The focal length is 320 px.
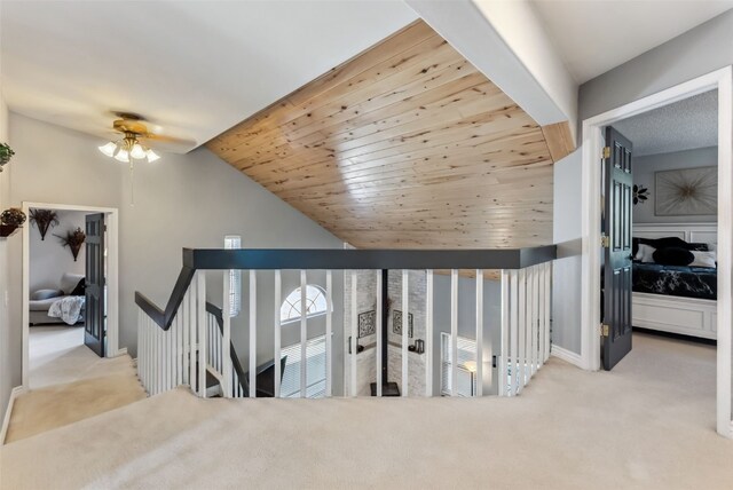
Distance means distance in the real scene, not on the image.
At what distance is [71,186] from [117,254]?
0.89 meters

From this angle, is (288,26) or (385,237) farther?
(385,237)

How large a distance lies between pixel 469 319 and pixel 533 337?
11.9 ft

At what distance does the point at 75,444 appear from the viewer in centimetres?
152

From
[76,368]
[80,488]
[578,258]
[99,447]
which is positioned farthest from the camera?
[76,368]

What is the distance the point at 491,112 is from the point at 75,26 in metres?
2.69

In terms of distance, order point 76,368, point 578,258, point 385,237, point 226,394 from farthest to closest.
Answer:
point 385,237
point 76,368
point 578,258
point 226,394

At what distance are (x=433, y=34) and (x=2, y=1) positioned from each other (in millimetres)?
2224

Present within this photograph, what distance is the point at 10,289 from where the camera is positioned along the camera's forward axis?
3.12m

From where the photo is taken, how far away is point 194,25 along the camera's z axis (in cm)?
175

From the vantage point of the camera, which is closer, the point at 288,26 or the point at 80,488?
the point at 80,488

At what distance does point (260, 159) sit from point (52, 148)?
218 centimetres

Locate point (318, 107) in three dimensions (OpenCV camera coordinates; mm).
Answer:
(-448, -1301, 3039)

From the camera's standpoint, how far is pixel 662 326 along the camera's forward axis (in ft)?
11.0

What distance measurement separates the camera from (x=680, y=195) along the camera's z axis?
4.40 m

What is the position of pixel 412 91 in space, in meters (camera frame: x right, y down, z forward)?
(0.36, -1.21, 2.52)

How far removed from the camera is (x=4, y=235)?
7.29ft

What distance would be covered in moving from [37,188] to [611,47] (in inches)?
203

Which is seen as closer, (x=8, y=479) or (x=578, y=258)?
(x=8, y=479)

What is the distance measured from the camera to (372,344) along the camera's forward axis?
24.2 feet

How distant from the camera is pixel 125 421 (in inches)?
67.3

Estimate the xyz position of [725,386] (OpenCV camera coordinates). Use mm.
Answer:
(1776, 699, 1594)

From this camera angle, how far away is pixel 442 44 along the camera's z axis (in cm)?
204
